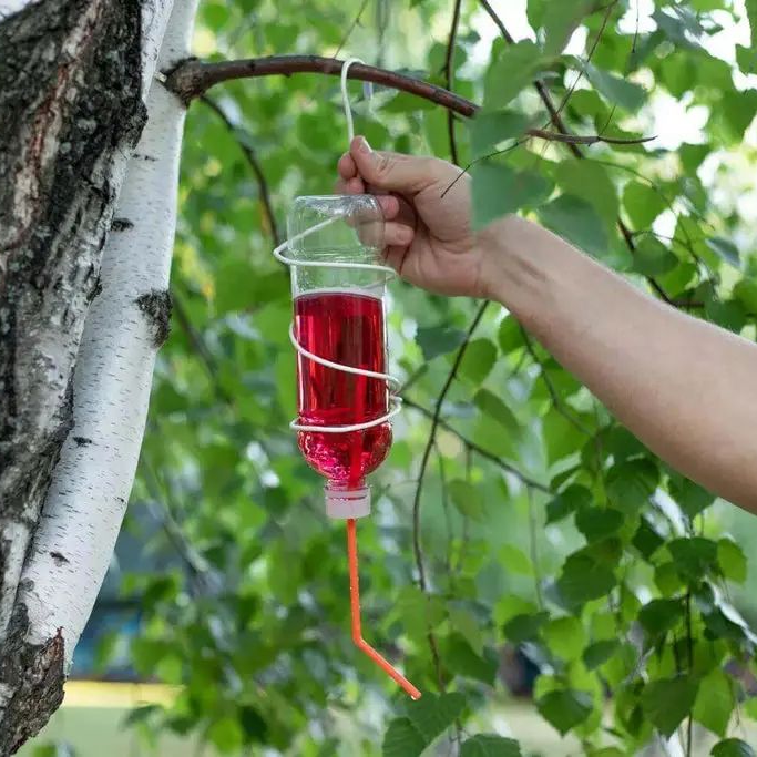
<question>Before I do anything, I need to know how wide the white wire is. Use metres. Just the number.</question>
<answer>0.079</answer>
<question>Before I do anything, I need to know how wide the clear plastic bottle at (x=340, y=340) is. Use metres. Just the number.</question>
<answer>0.057</answer>
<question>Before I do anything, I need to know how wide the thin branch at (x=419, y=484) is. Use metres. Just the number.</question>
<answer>0.006</answer>
